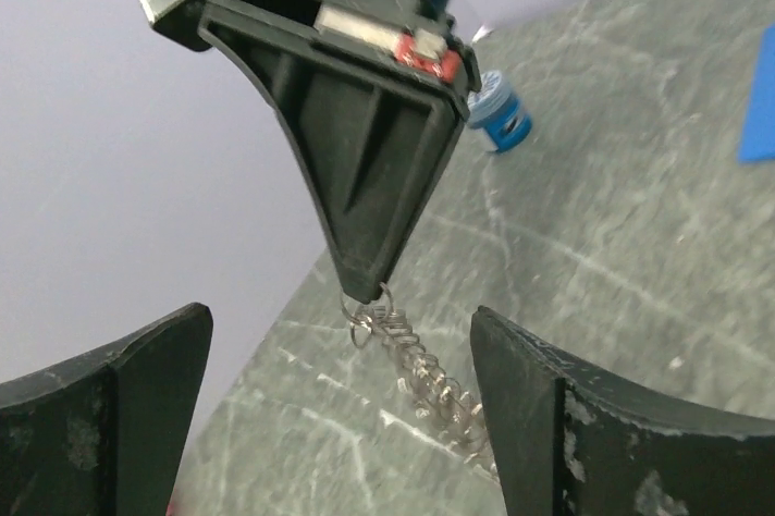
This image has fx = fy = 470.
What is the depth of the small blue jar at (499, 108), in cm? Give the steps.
Real span ≈ 5.7 cm
Edge pixels: (474, 130), (516, 96)
Apparent span = √((516 − 474)² + (130 − 96)²) = 54 px
Depth = focal length × real span ÷ apparent span = 470 × 5.7 ÷ 54 = 49.6 cm
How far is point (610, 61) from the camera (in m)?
0.52
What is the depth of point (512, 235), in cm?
45.4
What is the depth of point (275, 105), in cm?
17.3
